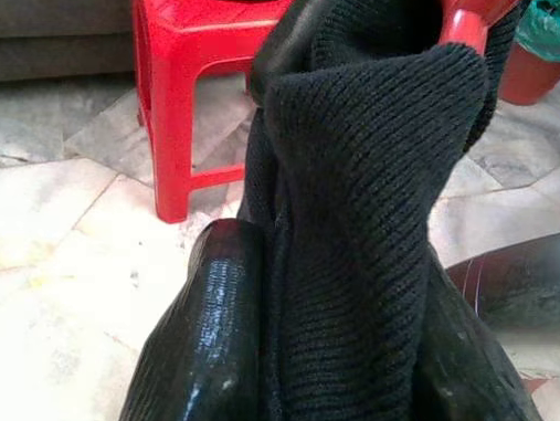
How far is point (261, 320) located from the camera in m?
0.067

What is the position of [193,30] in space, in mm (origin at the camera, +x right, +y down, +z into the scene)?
(-121, -253, 628)

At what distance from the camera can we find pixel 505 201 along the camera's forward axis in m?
1.045

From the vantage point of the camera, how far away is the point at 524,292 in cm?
26.7

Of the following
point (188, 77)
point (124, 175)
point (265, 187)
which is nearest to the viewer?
point (265, 187)

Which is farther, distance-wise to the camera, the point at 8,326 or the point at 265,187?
the point at 8,326

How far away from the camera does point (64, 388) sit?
712mm

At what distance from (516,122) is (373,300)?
1.330 m

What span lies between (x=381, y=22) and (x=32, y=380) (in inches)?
31.81

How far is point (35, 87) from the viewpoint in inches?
39.65

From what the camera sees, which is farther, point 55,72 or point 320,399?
point 55,72

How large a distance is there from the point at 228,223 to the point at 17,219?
0.896 m

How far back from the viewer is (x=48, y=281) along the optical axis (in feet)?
2.593

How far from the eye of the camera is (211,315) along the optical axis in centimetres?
6.1

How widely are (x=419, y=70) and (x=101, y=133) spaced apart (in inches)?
39.98

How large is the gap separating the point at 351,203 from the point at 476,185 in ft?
3.626

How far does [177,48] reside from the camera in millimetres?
637

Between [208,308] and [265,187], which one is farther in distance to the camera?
[265,187]

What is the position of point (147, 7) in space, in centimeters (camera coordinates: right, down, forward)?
(-19.8, -30.3, 66.4)

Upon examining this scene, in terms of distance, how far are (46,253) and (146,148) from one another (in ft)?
0.996

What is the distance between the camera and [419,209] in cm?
5.9

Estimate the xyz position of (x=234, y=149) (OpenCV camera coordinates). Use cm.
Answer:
(-10.8, -14.3, 105.9)

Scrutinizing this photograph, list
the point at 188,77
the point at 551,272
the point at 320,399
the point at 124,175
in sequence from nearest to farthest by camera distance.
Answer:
the point at 320,399 → the point at 551,272 → the point at 188,77 → the point at 124,175
